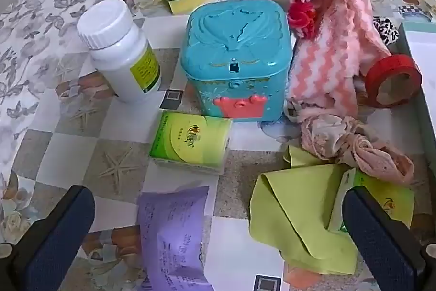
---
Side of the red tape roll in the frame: right.
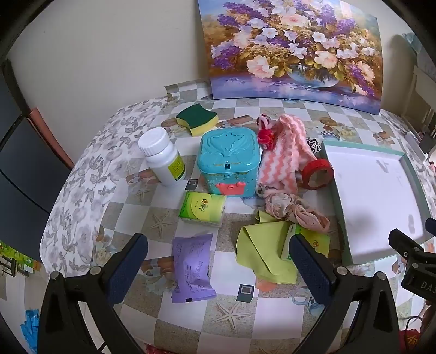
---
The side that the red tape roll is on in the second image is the right.
